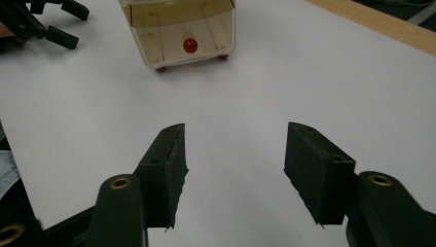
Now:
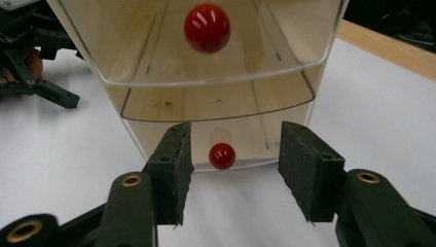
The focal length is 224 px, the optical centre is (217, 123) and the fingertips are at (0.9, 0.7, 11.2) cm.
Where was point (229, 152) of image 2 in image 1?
[194, 42]
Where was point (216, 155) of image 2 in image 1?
[187, 45]
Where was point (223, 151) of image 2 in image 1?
[191, 42]
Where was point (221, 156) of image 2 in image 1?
[190, 45]
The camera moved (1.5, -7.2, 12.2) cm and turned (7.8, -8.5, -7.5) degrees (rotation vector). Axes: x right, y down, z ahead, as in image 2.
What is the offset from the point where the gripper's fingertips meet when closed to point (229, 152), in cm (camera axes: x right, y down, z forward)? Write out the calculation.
Match in image 1: (194, 42)
Lens distortion: small
Without the rotation = (194, 42) rotated by (-7.8, 8.5, 7.5) degrees = (236, 75)
Disparity in y = 75 - 152 = -77 px
Pixels from centre = 75 - 123 = -48 px
Depth = (focal length * move down - pixels from centre * move ahead) / disparity = (224 * (-7.2) - (-48) * 12.2) / (-77) = (-1612.8 - (-585.6)) / (-77) = -1027.2 / (-77) = 13.3 cm
Right of the camera = (x - centre x) * depth / focal length = (229 - 217) * 13.3 / 224 = 0.7 cm
Down from the camera = (y - centre y) * depth / focal length = (152 - 123) * 13.3 / 224 = 1.7 cm
From the fingertips = (right, down, depth) - fingertips = (0.7, 1.7, 13.3) - (0.9, 0.7, 11.2) = (-0.2, 1.0, 2.1) cm
Between the fingers? no
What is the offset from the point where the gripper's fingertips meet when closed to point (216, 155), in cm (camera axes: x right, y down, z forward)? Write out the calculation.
Match in image 1: (187, 45)
Lens distortion: small
Without the rotation = (187, 45) rotated by (-7.8, 8.5, 7.5) degrees = (229, 77)
Disparity in y = 77 - 155 = -78 px
Pixels from centre = 77 - 123 = -46 px
Depth = (focal length * move down - pixels from centre * move ahead) / disparity = (224 * (-7.2) - (-46) * 12.2) / (-78) = (-1612.8 - (-561.2)) / (-78) = -1051.6 / (-78) = 13.5 cm
Right of the camera = (x - centre x) * depth / focal length = (216 - 217) * 13.5 / 224 = -0.1 cm
Down from the camera = (y - centre y) * depth / focal length = (155 - 123) * 13.5 / 224 = 1.9 cm
From the fingertips = (right, down, depth) - fingertips = (-0.1, 1.9, 13.5) - (0.9, 0.7, 11.2) = (-1.0, 1.2, 2.3) cm
Between the fingers? no
